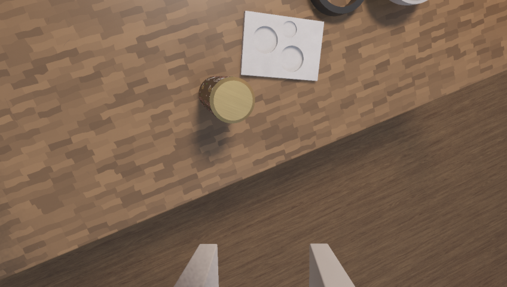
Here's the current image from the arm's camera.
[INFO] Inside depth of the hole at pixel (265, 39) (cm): 0.5
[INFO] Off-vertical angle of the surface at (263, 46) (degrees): 90
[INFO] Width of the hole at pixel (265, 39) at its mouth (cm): 4.0
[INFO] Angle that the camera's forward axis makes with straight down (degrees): 20
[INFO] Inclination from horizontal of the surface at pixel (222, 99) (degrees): 0
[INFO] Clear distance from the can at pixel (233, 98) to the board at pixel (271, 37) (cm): 2.1
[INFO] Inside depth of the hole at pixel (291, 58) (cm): 0.7
